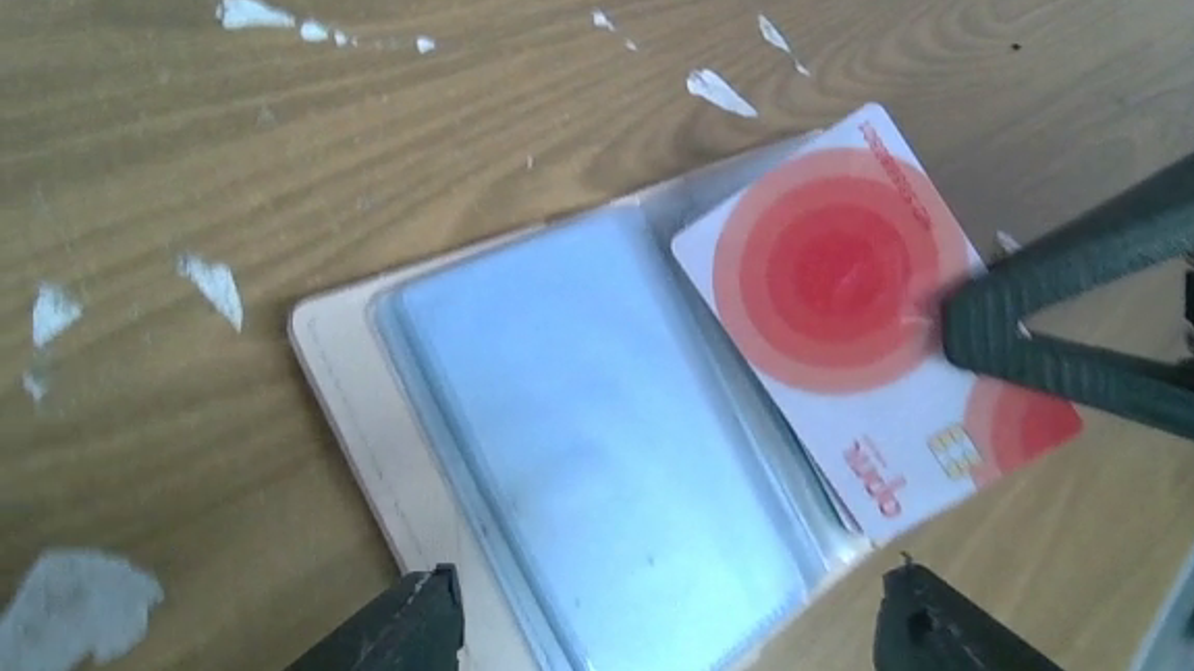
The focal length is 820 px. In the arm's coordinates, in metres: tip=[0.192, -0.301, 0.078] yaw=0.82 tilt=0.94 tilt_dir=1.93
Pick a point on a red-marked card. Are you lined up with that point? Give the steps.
Red-marked card: at (823, 264)
Where the gripper would land if lowered vertically: (479, 632)
Gap right in the picture ~ 0.057 m
Gap up in the picture ~ 0.072 m
Picture right, in the arm's axes = (cos(yaw), sin(yaw)) = (cos(0.82), sin(0.82)) = (0.682, 0.731)
Picture up, in the arm's axes = (-sin(yaw), cos(yaw)) = (-0.731, 0.682)
Move = gap right * picture right + gap up * picture up = 0.057 * (0.682, 0.731) + 0.072 * (-0.731, 0.682) = (-0.014, 0.091) m
New position = tip + move = (0.192, -0.301) + (-0.014, 0.091) = (0.178, -0.210) m
Length of the move = sqrt((-0.014)**2 + 0.091**2) = 0.092 m
Lined up (within 0.02 m)? 0.092 >= 0.02, so no
